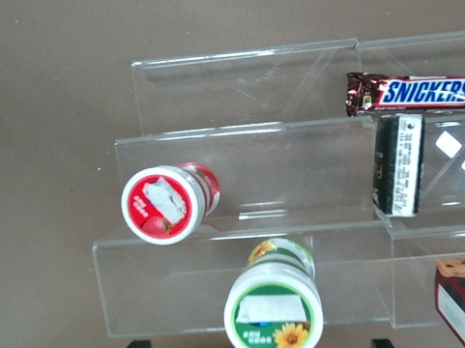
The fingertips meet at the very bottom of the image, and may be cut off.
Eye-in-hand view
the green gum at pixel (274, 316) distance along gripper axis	0.048 metres
